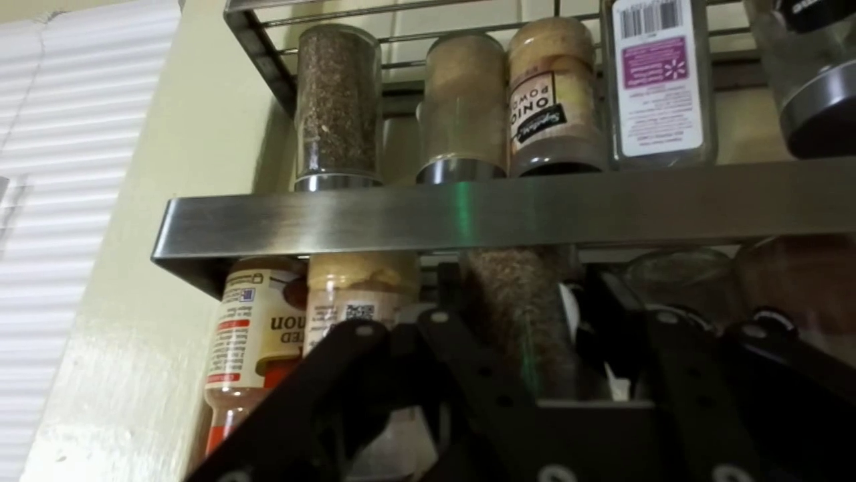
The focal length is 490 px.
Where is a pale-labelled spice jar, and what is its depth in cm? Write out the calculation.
Position in the image: (557, 142)
Edge pixels: (509, 98), (595, 92)
Apparent size = √((595 − 509)² + (98 − 92)²) = 86 px
Real size ≈ 3.9 cm
Distance from the camera = focal length × real size ÷ apparent size = 490 × 3.9 ÷ 86 = 22.2 cm
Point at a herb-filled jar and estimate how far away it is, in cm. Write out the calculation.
Position in the image: (340, 131)
Edge pixels: (297, 106), (380, 109)
Apparent size = √((380 − 297)² + (109 − 106)²) = 83 px
Real size ≈ 4.1 cm
Distance from the camera = focal length × real size ÷ apparent size = 490 × 4.1 ÷ 83 = 24.2 cm
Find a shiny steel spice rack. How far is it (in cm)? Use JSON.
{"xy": [738, 74], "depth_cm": 26.3}
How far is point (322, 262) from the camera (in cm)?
17.8
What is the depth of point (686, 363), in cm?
9.9
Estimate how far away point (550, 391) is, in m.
0.141
